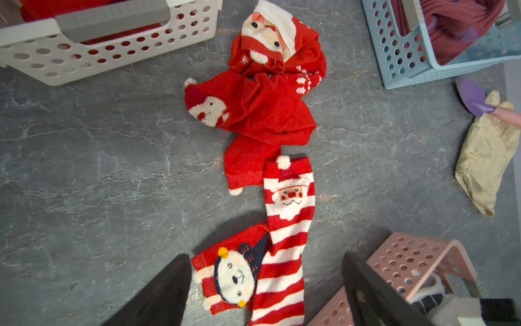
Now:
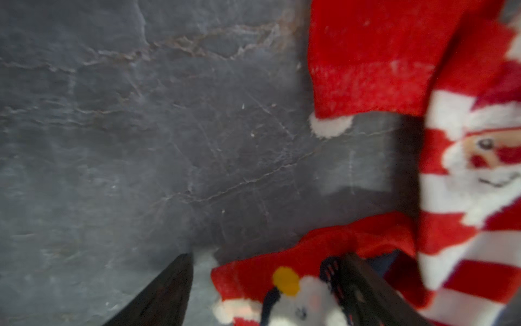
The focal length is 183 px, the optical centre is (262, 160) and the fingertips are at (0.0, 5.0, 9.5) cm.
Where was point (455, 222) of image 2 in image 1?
[277, 218]
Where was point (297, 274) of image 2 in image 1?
[227, 249]
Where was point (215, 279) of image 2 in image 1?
[193, 261]
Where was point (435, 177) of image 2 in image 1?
[269, 204]
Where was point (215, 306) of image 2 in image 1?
[193, 275]
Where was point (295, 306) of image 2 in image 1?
[227, 262]
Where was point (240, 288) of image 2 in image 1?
[204, 262]
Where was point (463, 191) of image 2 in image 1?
[278, 208]
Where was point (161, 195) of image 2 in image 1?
[170, 226]
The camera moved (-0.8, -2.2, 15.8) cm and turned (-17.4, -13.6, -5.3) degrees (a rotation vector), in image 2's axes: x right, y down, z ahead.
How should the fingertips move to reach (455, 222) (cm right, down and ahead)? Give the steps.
Same point in image 1: (277, 218)
Lens distortion: small
Corrected for the turn = (277, 218) rotated by (17.4, 13.6, 5.3) degrees = (318, 165)
Shift in x = 318 - 455 = -137 px
Pixels from centre = 318 - 262 = 56 px
Depth = (focal length · move right - pixels from centre · move ahead) / shift = (183 · (-0.8) - 56 · 15.8) / (-137) = (-146.4 - 884.8) / (-137) = -1031.2 / (-137) = 7.5 cm
Right of the camera ≈ 7.9 cm
Down from the camera ≈ 2.4 cm
Offset = (right, down, depth) - fingertips = (7.9, 2.4, 7.5) - (0.0, 5.0, 9.5) = (7.9, -2.6, -2.0) cm
Between the fingers? no
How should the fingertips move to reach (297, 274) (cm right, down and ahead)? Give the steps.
Same point in image 1: (227, 249)
Lens distortion: small
Corrected for the turn = (227, 249) rotated by (17.4, 13.6, 5.3) degrees = (267, 185)
Shift in y = 185 - 274 = -89 px
Pixels from centre = 185 - 160 = 25 px
Depth = (focal length · move down - pixels from centre · move ahead) / shift = (183 · (-2.2) - 25 · 15.8) / (-89) = (-402.6 - 395) / (-89) = -797.6 / (-89) = 9.0 cm
Right of the camera ≈ 1.7 cm
Down from the camera ≈ 5.2 cm
Offset = (right, down, depth) - fingertips = (1.7, 5.2, 9.0) - (0.0, 5.0, 9.5) = (1.7, 0.2, -0.5) cm
Between the fingers? yes
